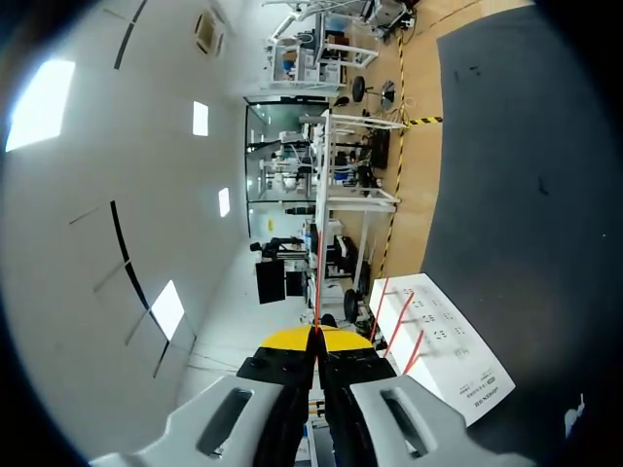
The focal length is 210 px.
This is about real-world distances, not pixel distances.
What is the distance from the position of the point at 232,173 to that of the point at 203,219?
1.88 metres

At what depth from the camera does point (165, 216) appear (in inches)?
83.14

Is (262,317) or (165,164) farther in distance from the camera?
(262,317)

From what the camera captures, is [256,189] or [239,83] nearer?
[239,83]

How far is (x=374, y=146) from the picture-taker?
83.37 inches

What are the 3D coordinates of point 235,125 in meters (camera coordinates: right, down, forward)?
(-2.096, -2.879, 4.408)

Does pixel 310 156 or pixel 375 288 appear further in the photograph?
pixel 310 156

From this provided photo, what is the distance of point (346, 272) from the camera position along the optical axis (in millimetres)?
3233

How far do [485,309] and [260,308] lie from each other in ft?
12.01

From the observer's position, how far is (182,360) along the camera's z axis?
207.6cm

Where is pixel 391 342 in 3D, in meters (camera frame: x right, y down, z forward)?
(0.111, 0.155, 0.261)

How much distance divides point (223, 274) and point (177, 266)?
76.96 inches

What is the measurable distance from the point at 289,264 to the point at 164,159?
2562 mm

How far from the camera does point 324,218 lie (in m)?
1.82

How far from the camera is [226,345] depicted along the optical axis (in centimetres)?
258.5

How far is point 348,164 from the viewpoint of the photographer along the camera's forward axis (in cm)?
279.0

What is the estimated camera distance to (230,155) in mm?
4401
